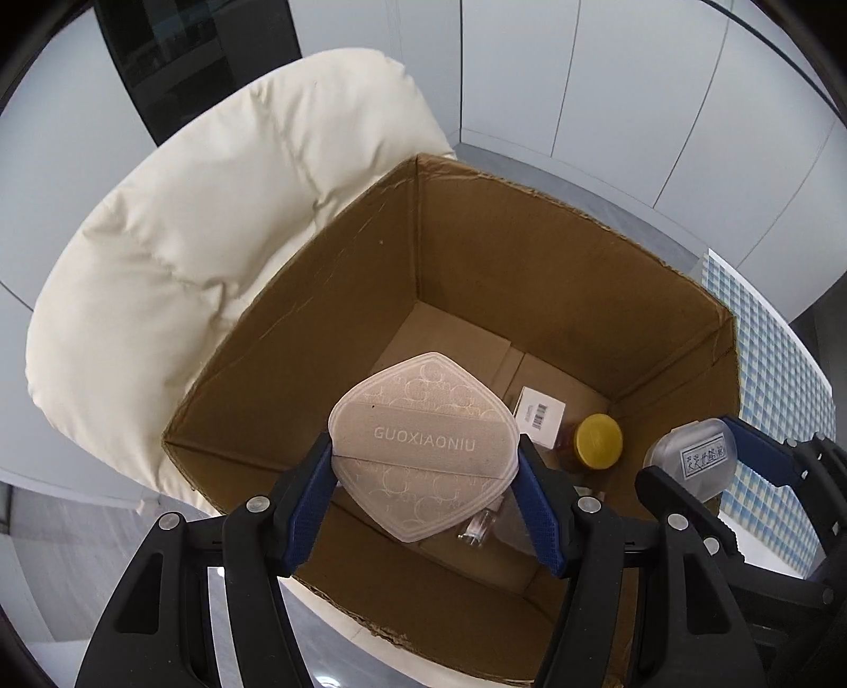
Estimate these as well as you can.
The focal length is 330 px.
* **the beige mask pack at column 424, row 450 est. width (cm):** 6.2
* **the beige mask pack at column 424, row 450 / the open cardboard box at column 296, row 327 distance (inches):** 6.0
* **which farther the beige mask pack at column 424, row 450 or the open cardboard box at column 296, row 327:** open cardboard box
